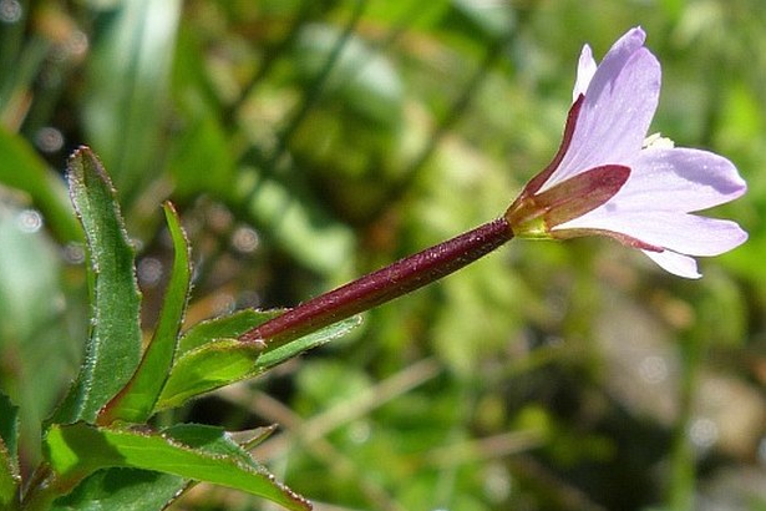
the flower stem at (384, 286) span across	0.2 centimetres
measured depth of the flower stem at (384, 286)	11.2 centimetres
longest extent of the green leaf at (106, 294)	1.7 centimetres
